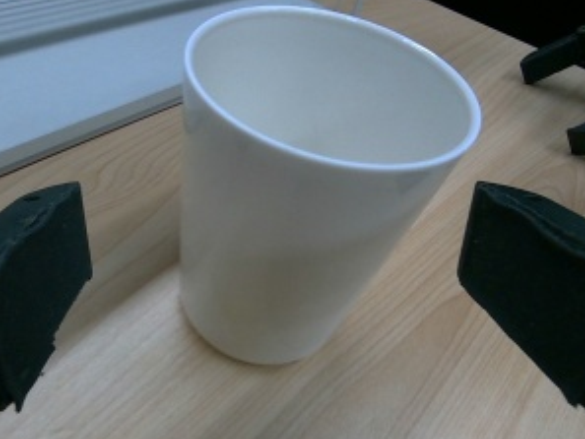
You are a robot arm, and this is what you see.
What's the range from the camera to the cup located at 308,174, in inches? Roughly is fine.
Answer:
3 in.
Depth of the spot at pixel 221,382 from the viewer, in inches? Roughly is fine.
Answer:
6 in.
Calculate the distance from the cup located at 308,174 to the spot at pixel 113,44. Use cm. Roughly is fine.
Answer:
23 cm.
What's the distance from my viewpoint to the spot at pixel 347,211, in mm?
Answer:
97 mm.
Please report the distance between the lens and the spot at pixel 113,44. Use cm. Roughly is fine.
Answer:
26 cm.
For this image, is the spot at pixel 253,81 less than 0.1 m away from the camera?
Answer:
No.
